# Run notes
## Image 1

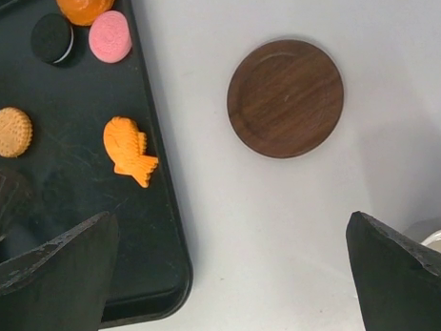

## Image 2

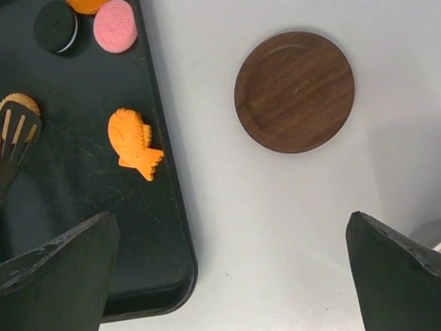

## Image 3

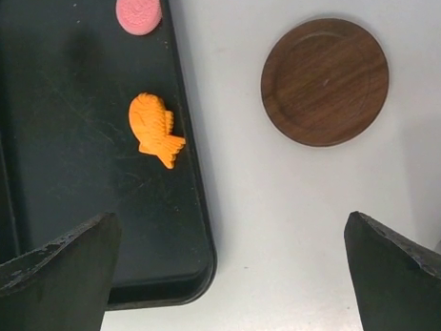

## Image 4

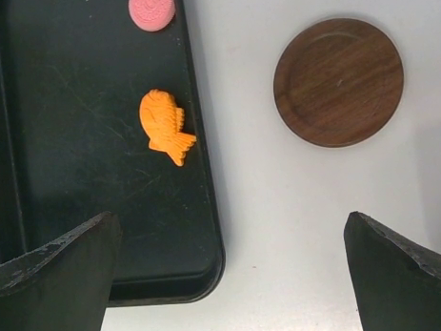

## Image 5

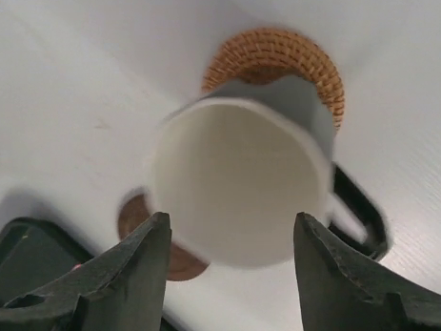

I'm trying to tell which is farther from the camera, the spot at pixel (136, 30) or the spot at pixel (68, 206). spot at pixel (68, 206)
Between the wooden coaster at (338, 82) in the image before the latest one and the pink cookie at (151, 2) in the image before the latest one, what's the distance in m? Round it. 0.17
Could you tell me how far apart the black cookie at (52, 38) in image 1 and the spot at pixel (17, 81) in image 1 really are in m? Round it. 0.06
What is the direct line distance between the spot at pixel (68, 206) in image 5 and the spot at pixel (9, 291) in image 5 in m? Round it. 0.17
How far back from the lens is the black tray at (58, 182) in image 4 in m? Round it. 0.39
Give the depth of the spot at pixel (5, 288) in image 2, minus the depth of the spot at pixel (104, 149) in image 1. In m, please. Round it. -0.29
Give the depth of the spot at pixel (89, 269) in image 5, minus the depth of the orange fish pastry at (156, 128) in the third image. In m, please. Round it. -0.24
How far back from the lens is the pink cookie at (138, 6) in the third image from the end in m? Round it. 0.34
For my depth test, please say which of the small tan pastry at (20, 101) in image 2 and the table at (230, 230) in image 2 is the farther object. small tan pastry
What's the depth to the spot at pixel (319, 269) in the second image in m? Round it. 0.30
